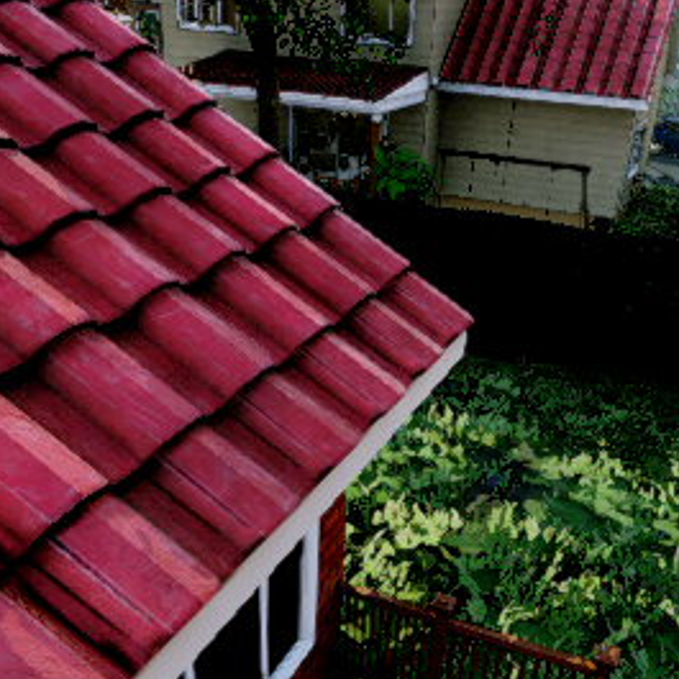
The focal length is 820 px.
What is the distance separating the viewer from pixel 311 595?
5250mm

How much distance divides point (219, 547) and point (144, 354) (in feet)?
3.06

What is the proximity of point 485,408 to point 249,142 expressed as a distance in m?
8.13

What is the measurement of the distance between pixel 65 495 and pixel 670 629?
7.00m

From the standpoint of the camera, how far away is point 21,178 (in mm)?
3607

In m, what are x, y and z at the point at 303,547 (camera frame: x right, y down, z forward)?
(-0.22, 1.33, 5.04)

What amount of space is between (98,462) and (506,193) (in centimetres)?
2121

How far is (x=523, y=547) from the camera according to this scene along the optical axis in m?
9.01

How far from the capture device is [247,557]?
9.17 ft

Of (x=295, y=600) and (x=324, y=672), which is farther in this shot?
(x=324, y=672)

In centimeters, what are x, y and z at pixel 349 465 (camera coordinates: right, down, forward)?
(5, 59, 367)

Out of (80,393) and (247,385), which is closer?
(80,393)

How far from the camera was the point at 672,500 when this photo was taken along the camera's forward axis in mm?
9954

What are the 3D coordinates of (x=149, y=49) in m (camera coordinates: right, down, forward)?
(-1.13, -1.69, 5.23)

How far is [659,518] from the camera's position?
9.62 metres

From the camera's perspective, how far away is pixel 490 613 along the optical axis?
312 inches

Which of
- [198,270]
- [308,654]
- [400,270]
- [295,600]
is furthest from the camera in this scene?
[308,654]

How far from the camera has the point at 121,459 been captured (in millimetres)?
2843

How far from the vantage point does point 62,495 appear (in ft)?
8.18

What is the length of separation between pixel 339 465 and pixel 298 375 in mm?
477

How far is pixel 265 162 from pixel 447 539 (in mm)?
5511

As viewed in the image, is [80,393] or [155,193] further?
[155,193]

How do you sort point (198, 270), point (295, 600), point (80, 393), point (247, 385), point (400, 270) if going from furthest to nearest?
point (295, 600) > point (400, 270) > point (198, 270) > point (247, 385) > point (80, 393)
